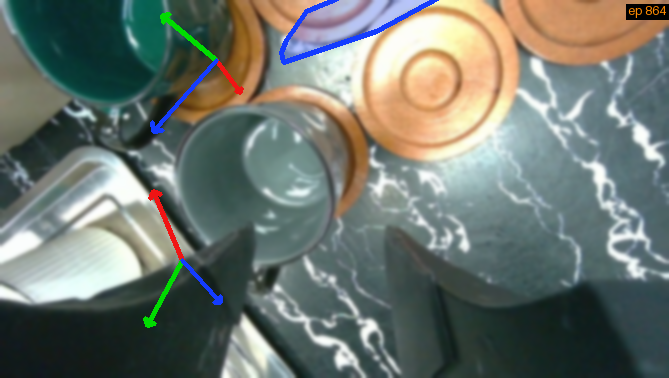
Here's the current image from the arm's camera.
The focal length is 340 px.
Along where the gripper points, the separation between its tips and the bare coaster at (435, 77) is 12.6 centimeters.
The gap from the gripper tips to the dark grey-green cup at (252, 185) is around 13.0 centimeters.
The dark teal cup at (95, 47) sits 18.6 centimeters from the gripper's fingertips.
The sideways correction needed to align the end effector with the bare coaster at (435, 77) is 7.8 centimeters to the right.
